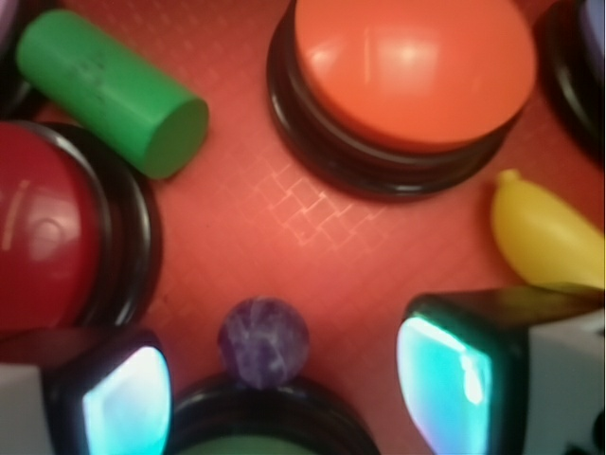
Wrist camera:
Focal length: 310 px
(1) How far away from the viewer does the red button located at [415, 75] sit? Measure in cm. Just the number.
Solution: 8.0
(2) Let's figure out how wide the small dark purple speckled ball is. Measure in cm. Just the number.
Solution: 2.5
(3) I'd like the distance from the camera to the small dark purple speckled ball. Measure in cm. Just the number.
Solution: 8.3
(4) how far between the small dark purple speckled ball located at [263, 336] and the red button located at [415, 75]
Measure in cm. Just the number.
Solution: 7.9
